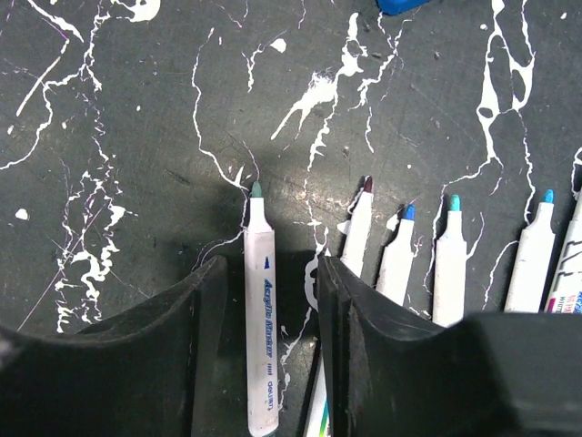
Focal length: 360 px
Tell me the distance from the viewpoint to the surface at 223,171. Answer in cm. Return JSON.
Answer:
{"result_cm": 15.0}
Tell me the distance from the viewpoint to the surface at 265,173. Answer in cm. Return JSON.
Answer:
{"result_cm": 15.2}
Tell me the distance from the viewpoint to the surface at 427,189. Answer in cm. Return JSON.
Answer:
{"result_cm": 16.1}
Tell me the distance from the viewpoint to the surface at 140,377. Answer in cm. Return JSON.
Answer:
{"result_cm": 6.2}
